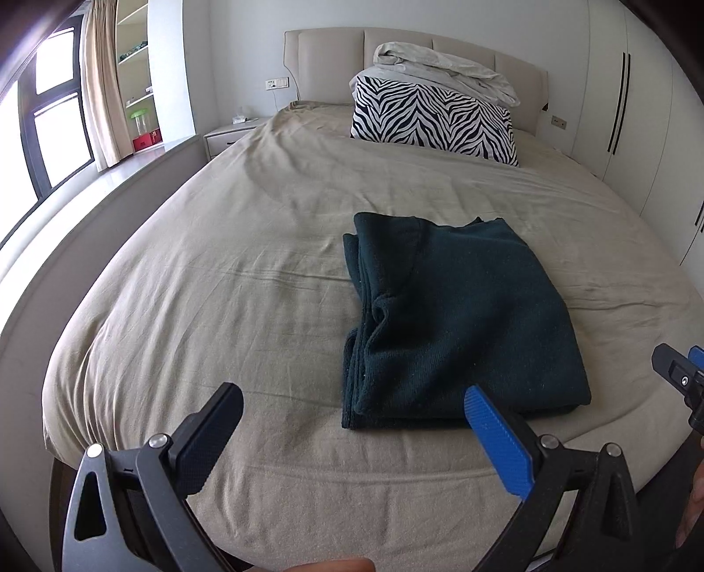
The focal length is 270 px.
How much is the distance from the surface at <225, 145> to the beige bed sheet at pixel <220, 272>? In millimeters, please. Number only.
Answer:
1696
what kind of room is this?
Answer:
A bedroom
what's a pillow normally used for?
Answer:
It's used to support the head while sleeping or resting.
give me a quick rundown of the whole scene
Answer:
A folded dark green cloth lies on a large bed, with a zebra-striped pillow near the headboard. There are windows with a curtain on the left and white cabinets on the right. Gripper jaws show along the bottom of the view.
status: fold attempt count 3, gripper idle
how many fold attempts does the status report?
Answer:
The status reports 3 fold attempts.
